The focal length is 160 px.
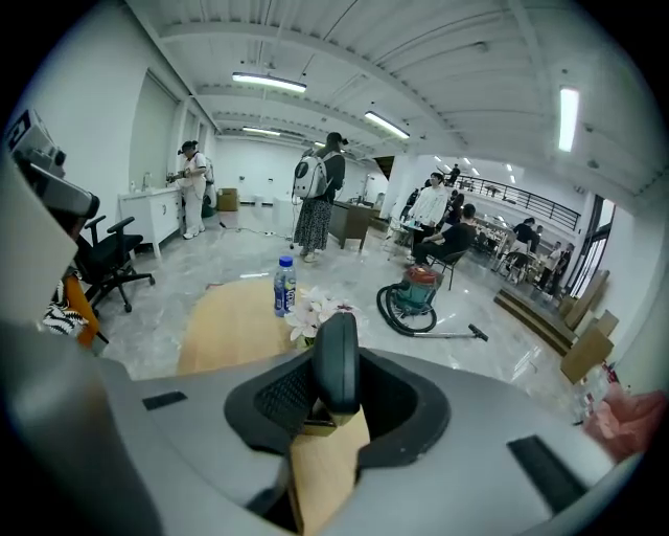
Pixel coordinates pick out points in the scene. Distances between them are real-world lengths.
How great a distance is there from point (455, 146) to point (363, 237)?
10.391 ft

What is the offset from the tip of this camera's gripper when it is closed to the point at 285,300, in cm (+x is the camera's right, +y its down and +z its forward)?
(-15.7, 5.0, 38.4)

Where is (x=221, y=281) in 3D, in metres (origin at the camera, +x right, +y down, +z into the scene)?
(-1.091, 0.112, 1.295)

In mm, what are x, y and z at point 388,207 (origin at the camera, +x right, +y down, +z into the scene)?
(1760, -2091, 5037)

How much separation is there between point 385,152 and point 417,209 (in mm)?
3560

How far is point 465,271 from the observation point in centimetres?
298.6

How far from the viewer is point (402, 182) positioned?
4.252m

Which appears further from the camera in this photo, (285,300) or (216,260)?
(216,260)

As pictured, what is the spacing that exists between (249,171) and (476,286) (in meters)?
7.385

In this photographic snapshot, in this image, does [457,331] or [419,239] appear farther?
[419,239]

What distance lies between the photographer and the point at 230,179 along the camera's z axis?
4587 mm

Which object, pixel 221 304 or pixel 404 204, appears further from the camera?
pixel 404 204

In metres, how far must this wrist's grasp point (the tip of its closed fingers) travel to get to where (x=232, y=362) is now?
0.398

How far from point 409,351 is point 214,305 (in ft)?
3.985

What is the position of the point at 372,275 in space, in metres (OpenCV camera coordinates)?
(0.465, 0.086, 2.006)

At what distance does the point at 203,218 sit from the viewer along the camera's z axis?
2.972m

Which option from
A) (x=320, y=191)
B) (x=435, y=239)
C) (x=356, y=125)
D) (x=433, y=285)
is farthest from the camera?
(x=356, y=125)

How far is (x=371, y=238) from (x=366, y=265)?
185.7cm

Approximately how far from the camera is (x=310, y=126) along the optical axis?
148.56 inches

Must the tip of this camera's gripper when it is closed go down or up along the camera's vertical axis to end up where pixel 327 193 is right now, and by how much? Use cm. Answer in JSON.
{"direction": "up", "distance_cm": 89.4}

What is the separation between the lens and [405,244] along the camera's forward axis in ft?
12.846

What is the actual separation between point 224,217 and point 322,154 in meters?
3.186

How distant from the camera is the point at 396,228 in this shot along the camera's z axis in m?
3.089

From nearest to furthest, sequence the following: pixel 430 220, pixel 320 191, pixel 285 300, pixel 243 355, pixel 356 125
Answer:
pixel 243 355, pixel 285 300, pixel 320 191, pixel 430 220, pixel 356 125

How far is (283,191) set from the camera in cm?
552.0

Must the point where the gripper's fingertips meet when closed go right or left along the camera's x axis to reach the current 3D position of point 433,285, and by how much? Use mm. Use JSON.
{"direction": "right", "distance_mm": 863}

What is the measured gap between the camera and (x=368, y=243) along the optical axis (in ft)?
11.181
